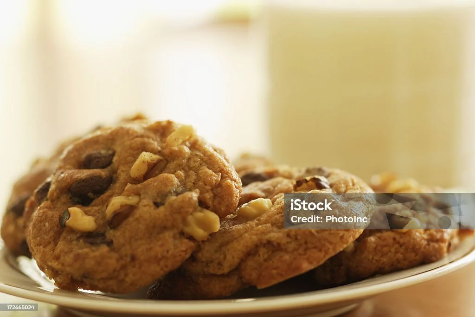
Could you tell me how long the chocolate chip located at x=89, y=189 is in the real world, in inches? Number only. 0.6
Grasp planning: width of the walnut piece located at x=201, y=224, in inches? Number only. 0.4
distance camera the chocolate chip located at x=89, y=189
Report lengths in inches. Number only. 10.4
